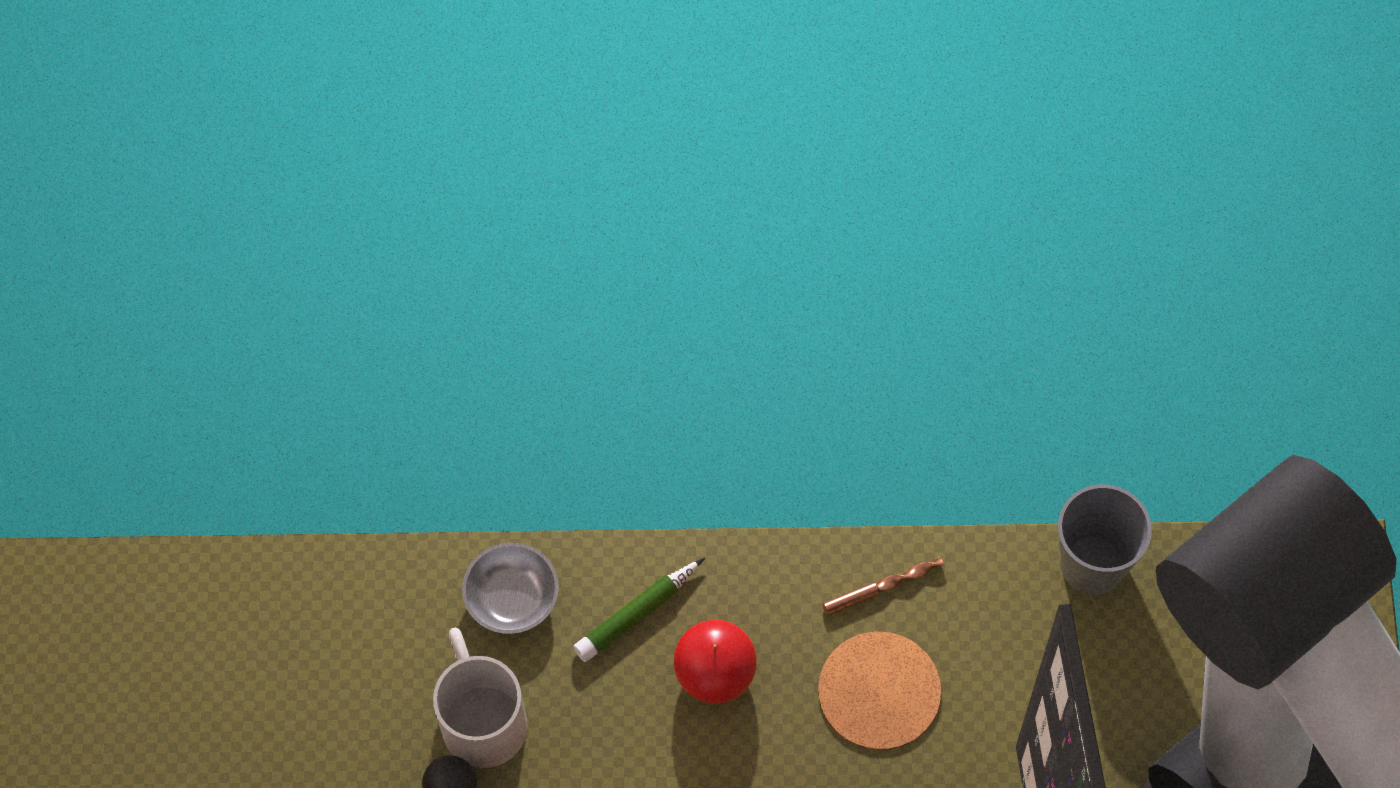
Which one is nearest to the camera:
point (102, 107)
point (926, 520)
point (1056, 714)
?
point (1056, 714)

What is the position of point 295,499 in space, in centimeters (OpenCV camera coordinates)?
(-43.2, 11.3, 316.4)

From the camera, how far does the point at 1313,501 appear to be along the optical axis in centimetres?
183.2

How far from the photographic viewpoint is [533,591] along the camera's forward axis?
2396 mm

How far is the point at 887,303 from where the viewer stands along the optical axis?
3249mm

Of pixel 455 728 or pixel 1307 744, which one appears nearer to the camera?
pixel 1307 744

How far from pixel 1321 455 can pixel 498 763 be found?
119.4 cm

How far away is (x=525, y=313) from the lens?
324.8 cm

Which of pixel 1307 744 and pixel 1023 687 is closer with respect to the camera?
pixel 1307 744

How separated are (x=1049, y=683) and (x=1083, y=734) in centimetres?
12.1

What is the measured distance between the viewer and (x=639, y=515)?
315.3 cm

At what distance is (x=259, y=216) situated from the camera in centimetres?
329.9

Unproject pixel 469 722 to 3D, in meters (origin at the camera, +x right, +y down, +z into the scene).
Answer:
(-0.183, 0.261, 2.353)

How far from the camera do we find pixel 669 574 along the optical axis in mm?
2393

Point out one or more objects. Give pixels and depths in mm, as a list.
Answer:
- marker [633,612]: 2375 mm
- mug [479,708]: 2358 mm

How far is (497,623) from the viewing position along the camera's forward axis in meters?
2.380

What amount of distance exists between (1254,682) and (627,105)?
1635 mm

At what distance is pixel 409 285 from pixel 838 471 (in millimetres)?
518
